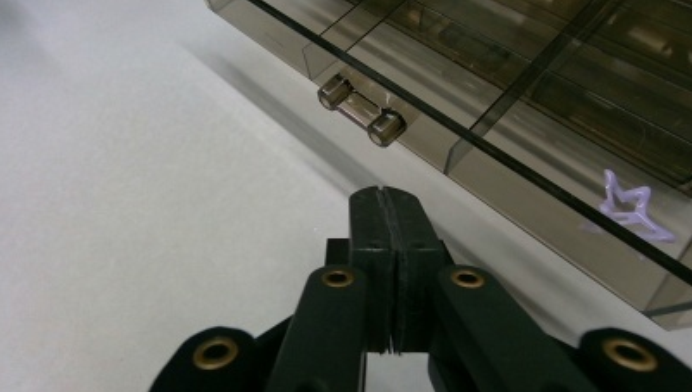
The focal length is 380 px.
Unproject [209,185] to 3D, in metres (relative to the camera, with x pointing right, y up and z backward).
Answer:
(-0.063, 0.005, -0.174)

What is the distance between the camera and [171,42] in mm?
226

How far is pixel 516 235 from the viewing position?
15.4 cm

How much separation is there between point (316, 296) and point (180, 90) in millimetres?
181

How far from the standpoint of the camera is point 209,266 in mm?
154

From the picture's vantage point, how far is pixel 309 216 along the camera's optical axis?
0.163m

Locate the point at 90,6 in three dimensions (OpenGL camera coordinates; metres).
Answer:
(-0.172, 0.128, -0.250)

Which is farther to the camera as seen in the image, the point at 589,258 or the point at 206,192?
the point at 206,192

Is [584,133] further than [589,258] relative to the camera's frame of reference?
Yes

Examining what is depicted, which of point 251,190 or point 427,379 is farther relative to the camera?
point 251,190

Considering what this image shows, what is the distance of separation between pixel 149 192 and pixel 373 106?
11.3 cm

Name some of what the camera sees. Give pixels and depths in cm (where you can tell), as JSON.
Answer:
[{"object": "small cylindrical handle", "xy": [359, 116], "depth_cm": 13.3}, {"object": "pale purple star", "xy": [632, 209]}, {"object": "drawer", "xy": [537, 107], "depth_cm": 18.4}]

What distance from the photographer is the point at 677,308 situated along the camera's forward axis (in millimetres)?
96

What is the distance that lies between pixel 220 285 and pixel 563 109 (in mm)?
173

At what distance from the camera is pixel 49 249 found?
16.2 cm

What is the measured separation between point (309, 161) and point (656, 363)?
5.70 inches

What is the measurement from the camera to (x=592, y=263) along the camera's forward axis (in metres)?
0.108

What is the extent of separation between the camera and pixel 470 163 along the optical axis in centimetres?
11.7
